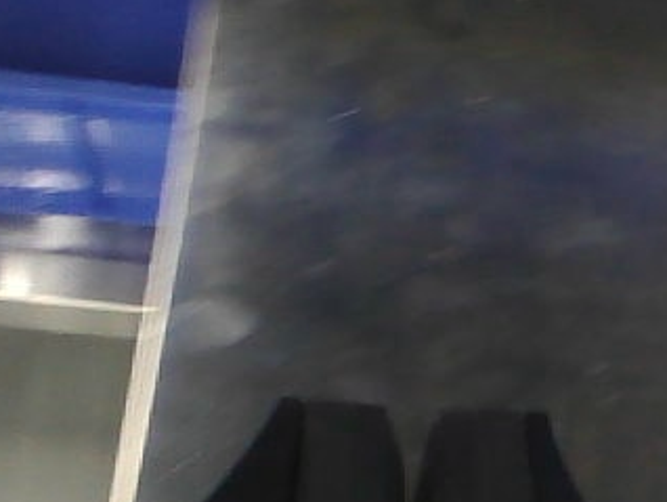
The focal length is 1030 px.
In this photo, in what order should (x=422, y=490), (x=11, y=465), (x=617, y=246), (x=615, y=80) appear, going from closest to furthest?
(x=422, y=490) → (x=617, y=246) → (x=615, y=80) → (x=11, y=465)

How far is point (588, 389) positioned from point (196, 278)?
130mm

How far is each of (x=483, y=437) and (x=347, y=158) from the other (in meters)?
0.260

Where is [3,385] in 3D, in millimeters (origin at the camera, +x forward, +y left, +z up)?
(1152, 358, -146)

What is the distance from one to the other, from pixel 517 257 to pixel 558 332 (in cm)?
3.0

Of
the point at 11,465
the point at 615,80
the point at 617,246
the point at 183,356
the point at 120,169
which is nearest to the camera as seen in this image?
the point at 183,356

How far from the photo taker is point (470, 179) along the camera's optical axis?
0.360 m

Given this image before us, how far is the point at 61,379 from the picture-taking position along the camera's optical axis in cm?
115.9

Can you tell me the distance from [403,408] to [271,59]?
0.455 feet

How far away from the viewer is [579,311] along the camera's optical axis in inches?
13.33

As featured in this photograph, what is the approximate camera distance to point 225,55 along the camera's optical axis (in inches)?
14.84

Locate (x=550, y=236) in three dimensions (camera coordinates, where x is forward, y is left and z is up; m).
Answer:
(0.351, -0.074, 0.005)

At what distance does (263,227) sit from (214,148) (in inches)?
1.38

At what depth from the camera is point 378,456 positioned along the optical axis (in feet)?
0.344

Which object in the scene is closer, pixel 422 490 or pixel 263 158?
pixel 422 490

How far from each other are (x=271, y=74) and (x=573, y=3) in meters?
0.122

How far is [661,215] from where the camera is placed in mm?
357

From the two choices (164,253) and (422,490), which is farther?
(164,253)

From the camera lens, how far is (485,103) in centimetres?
37.4

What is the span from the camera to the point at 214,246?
13.48 inches

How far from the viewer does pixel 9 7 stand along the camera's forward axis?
850mm

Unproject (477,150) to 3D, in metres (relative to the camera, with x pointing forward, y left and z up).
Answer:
(0.365, -0.051, 0.036)

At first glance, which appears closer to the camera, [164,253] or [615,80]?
[164,253]
